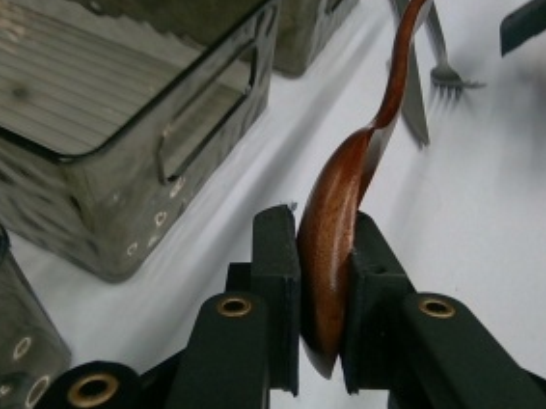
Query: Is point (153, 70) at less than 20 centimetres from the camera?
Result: No.
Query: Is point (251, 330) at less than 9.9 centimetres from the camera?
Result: Yes.
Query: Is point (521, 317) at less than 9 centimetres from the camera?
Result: No.
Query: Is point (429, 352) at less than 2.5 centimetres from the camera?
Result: No.
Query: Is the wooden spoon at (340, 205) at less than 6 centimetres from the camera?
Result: No.
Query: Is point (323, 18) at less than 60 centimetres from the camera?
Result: Yes.
